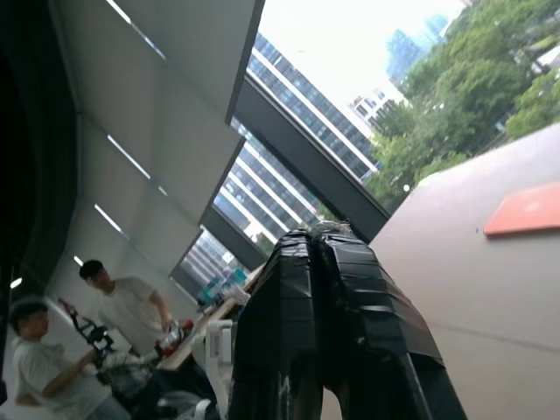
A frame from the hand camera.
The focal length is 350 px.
Given point x=355, y=269 and point x=457, y=174, the farther one from the lens is point x=457, y=174.
Taking depth into account, point x=391, y=223 and point x=356, y=269 are 76.2 cm apart.
The distance separating point x=493, y=248 and point x=457, y=174 is roughly 33.9 cm.
Between point x=259, y=290 and point x=391, y=223, the lens is nearest to point x=259, y=290.
